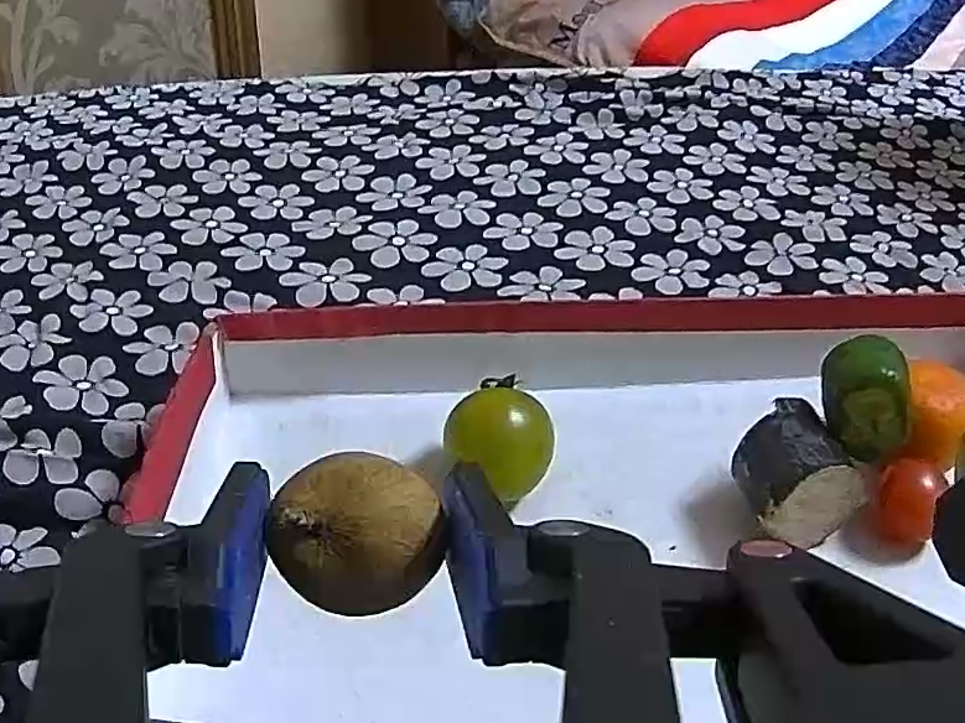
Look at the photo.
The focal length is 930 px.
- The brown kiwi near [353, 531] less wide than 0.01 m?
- no
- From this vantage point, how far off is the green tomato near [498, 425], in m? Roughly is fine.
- around 0.27 m
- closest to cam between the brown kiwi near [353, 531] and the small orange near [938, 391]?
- the brown kiwi
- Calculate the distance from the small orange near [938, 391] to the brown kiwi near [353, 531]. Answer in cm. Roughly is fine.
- around 23 cm
